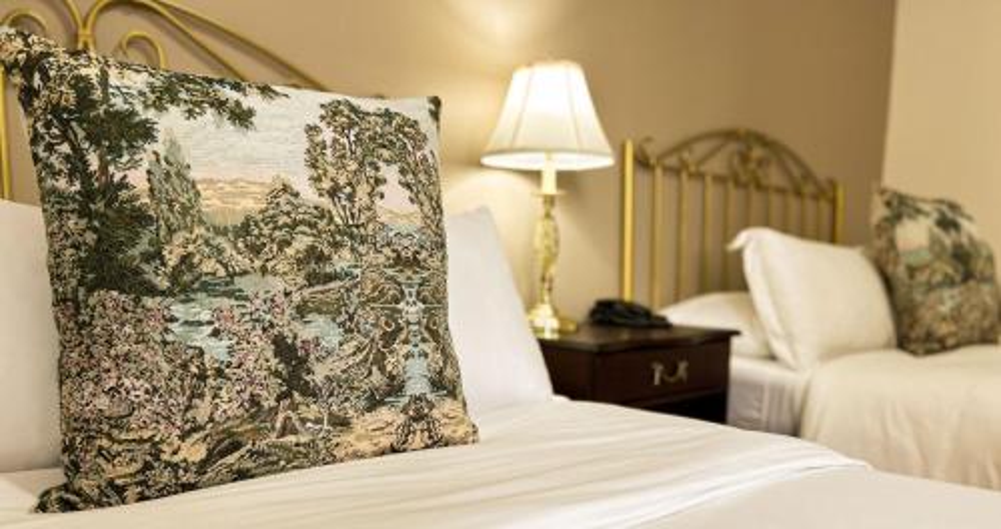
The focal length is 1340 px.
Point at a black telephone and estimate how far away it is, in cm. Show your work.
Position in the image: (625, 313)
Edge pixels: (591, 309), (669, 323)
Size in pixels = sqrt((669 - 591)^2 + (323 - 309)^2) = 79 px
True size ≈ 20.7 cm
Depth = focal length * true size / size in pixels = 1340 * 20.7 / 79 = 351.1 cm
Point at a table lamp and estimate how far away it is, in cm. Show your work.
Position in the image: (547, 149)
Edge pixels: (547, 335), (549, 61)
Size in pixels = sqrt((549 - 547)^2 + (335 - 61)^2) = 274 px
True size ≈ 66.5 cm
Depth = focal length * true size / size in pixels = 1340 * 66.5 / 274 = 325.2 cm
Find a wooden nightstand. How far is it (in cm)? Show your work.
Position in the image: (645, 367)
Edge pixels: (545, 357), (729, 375)
Size in pixels = sqrt((729 - 545)^2 + (375 - 357)^2) = 185 px
True size ≈ 44.7 cm
Depth = focal length * true size / size in pixels = 1340 * 44.7 / 185 = 323.8 cm
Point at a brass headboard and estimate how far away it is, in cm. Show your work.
Position in the image: (715, 207)
Edge pixels: (621, 235), (835, 181)
Size in pixels = sqrt((835 - 621)^2 + (235 - 181)^2) = 221 px
True size ≈ 68.2 cm
Depth = focal length * true size / size in pixels = 1340 * 68.2 / 221 = 413.5 cm
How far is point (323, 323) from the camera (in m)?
2.210
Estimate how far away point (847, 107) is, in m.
4.801
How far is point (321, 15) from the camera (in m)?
3.060
